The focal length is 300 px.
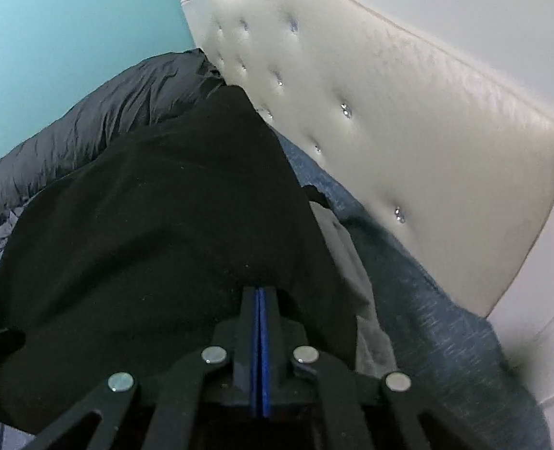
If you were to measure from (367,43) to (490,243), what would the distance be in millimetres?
223

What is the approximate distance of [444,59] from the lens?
182mm

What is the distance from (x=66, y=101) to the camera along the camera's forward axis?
0.98 metres

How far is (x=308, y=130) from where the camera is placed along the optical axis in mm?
478

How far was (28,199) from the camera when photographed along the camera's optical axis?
0.79 metres

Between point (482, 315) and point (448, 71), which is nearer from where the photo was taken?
point (448, 71)

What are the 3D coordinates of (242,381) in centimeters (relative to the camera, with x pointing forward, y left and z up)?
(6.8, 0.8, -4.0)

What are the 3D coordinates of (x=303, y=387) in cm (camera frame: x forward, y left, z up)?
(6.8, -0.7, -4.2)

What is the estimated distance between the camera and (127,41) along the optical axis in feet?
3.19

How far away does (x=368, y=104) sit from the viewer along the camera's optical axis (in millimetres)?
298

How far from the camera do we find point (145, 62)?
2.889 ft

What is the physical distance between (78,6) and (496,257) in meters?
1.50

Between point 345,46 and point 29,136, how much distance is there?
1391mm

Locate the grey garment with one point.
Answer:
(336, 239)

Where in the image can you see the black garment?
[162, 229]

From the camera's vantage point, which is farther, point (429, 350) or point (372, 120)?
point (372, 120)

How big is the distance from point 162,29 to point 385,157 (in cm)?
120.2

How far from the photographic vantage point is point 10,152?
83.5 cm

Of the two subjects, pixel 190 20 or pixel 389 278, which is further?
pixel 190 20
